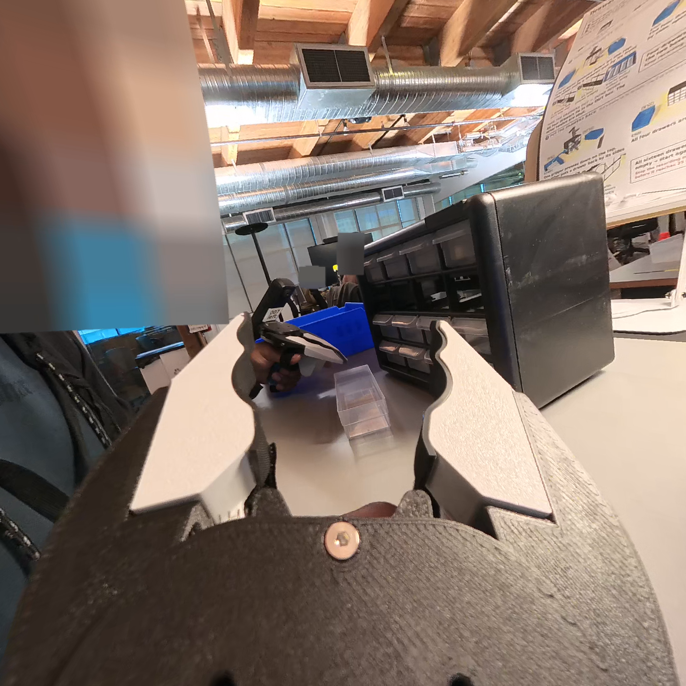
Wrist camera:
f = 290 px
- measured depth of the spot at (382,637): 4.1 cm.
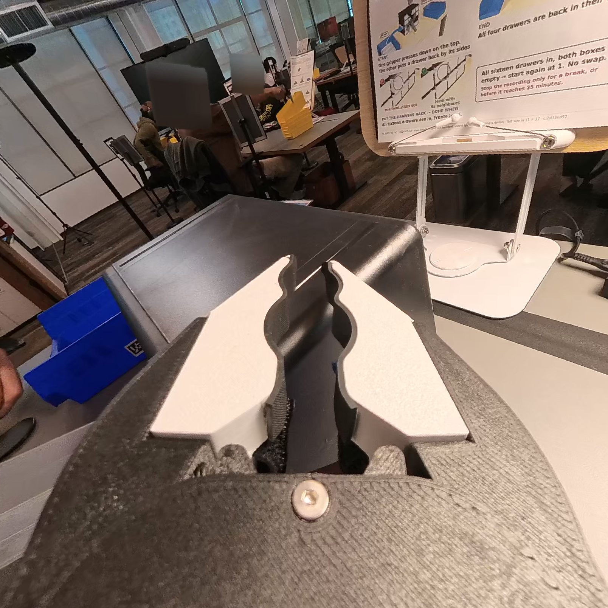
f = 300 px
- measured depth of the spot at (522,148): 30.6 cm.
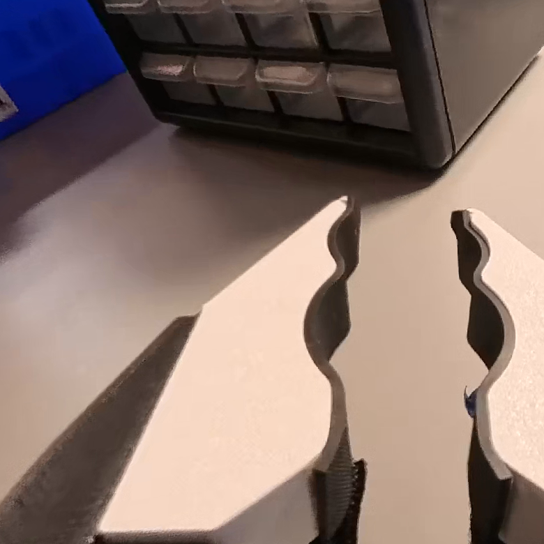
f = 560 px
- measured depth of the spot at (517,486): 6.4 cm.
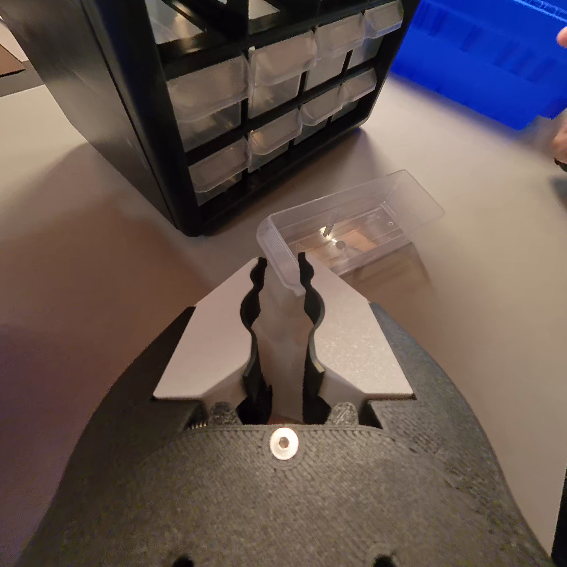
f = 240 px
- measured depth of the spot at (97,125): 15.7 cm.
